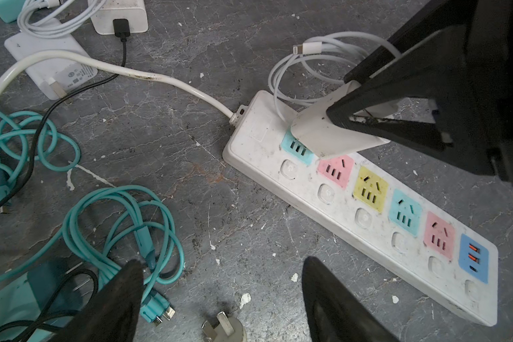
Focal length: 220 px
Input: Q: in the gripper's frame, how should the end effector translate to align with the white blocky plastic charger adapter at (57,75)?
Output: 14.7 cm left, 5.3 cm up.
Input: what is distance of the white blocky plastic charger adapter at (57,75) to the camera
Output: 19.6 cm.
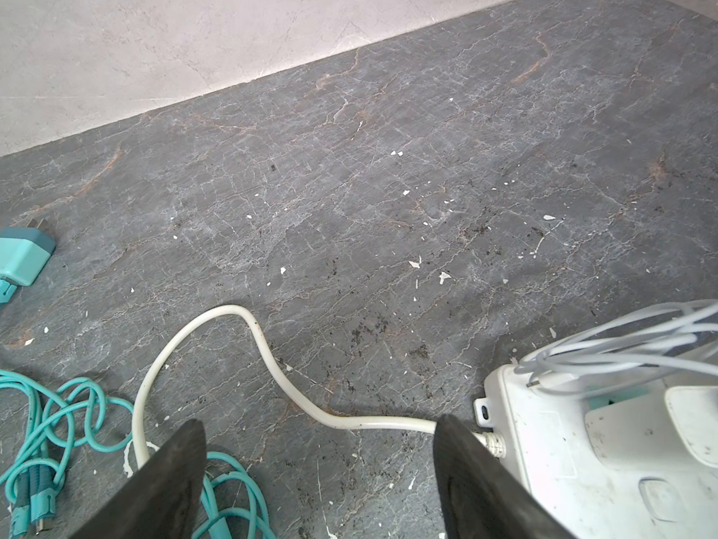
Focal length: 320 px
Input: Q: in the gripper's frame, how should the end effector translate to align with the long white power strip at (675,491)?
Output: 17.5 cm right, 7.8 cm down.
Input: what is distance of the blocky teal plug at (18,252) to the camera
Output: 28.4 cm.
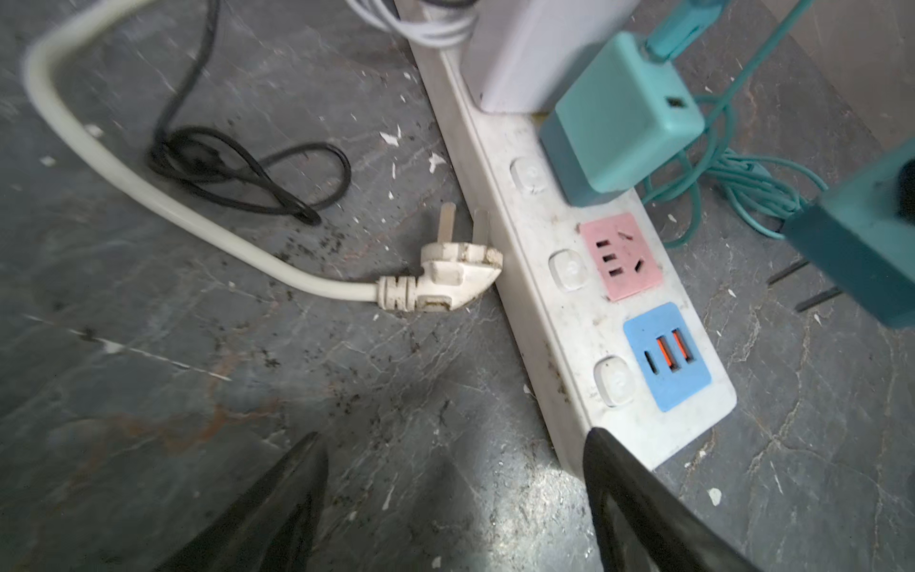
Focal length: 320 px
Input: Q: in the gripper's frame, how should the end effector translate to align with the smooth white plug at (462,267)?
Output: 0.2 cm right, 3.5 cm up.
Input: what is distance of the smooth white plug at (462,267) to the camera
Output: 12.1 cm.
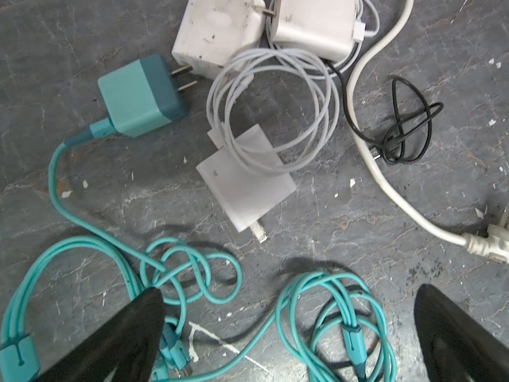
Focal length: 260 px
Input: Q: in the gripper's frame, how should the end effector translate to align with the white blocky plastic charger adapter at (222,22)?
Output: 4.9 cm left, 8.5 cm up.
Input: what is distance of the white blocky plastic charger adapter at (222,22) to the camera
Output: 18.7 cm.
